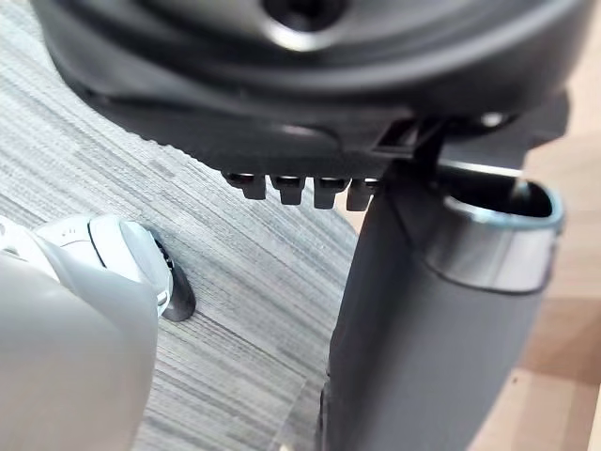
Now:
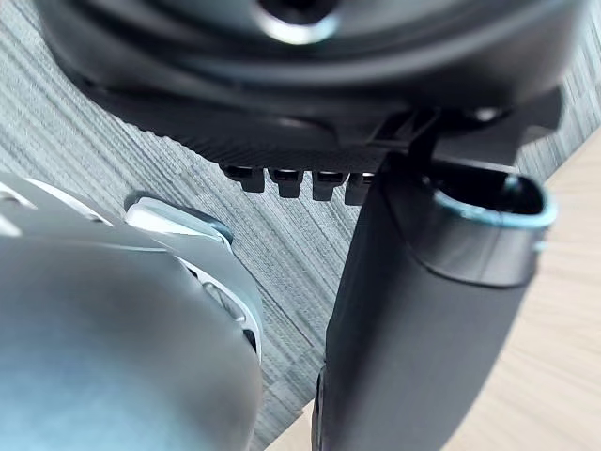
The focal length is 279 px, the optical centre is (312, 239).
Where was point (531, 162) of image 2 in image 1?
hidden
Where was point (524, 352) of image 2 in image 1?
hidden
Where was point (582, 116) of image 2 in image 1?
hidden
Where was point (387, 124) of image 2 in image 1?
on the gripper
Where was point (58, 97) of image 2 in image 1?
out of view
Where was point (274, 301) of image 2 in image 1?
[250, 344]
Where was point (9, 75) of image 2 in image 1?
out of view
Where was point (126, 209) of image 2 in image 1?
hidden
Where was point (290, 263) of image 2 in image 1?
[255, 299]
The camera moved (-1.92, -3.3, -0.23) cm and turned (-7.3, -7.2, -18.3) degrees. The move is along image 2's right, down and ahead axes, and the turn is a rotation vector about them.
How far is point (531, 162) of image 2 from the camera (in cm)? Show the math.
In image 1: hidden, so can't triangulate
Estimated depth: about 77.2 cm
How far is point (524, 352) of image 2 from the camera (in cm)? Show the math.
In image 1: hidden, so can't triangulate
Estimated depth: about 53.4 cm
